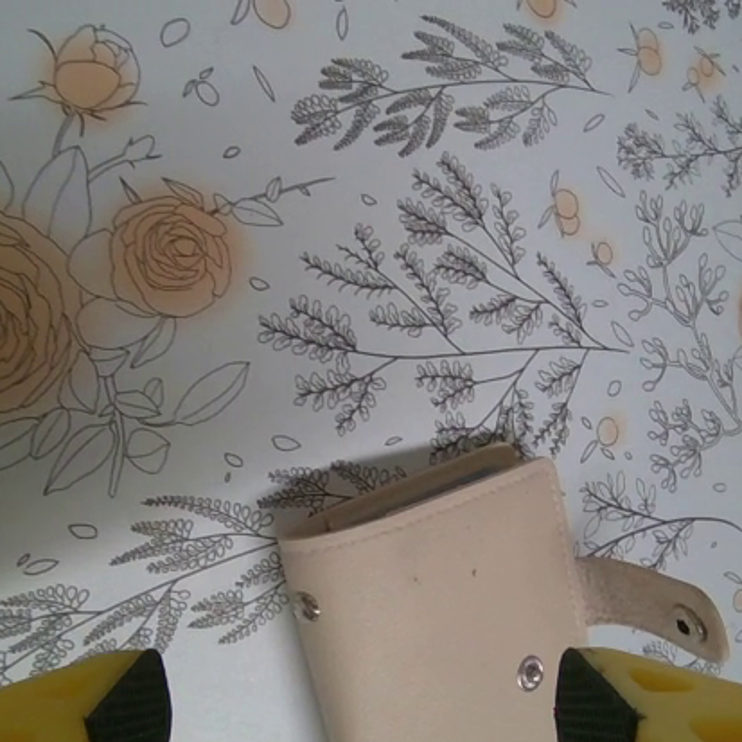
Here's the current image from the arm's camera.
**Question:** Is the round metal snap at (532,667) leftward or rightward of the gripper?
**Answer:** Right

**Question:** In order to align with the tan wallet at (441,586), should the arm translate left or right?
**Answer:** Right

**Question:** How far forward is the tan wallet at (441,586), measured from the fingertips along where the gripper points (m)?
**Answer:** About 0.060 m

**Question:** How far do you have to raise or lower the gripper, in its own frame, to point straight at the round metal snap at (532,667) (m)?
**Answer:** 0.061 m down

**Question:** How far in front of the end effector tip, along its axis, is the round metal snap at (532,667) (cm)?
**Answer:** About 6.4 cm

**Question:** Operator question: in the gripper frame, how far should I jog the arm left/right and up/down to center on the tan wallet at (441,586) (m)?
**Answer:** 0.019 m right / 0.032 m down

